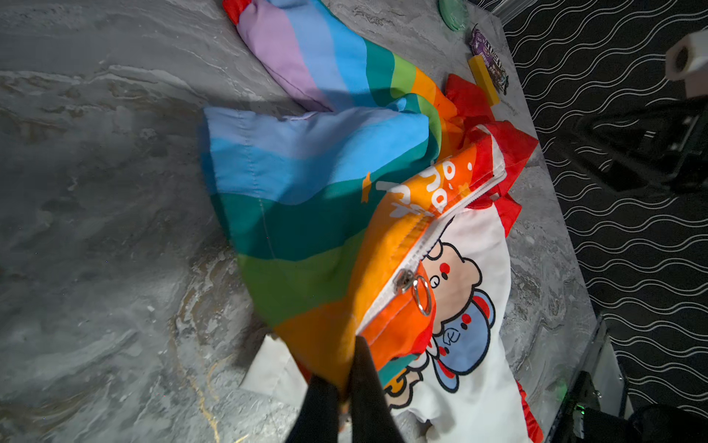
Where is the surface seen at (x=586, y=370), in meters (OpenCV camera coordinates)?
(0.467, 0.298, 0.485)

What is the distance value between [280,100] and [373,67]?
11.2 centimetres

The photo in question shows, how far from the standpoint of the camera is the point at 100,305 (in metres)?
0.141

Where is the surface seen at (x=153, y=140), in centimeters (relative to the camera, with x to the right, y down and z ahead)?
(-13.5, -4.4, 17.0)

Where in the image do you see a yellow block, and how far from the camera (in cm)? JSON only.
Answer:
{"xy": [483, 78], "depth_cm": 45.2}

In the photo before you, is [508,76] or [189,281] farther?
[508,76]

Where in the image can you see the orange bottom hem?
(325, 345)

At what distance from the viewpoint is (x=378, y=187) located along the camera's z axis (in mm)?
193

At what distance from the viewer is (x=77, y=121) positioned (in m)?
0.150

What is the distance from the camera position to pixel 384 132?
0.204 meters

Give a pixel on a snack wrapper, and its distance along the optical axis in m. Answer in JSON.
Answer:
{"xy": [490, 57], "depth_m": 0.482}

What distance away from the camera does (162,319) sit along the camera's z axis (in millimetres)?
155

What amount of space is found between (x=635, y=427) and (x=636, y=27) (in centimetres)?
65.3

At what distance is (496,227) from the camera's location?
28.9cm

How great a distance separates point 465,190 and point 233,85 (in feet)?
0.768

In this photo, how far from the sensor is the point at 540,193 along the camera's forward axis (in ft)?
1.736

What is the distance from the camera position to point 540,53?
1.975 ft

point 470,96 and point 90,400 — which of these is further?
point 470,96

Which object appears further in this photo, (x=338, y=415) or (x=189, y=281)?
(x=189, y=281)

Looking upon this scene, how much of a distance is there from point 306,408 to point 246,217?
117 mm
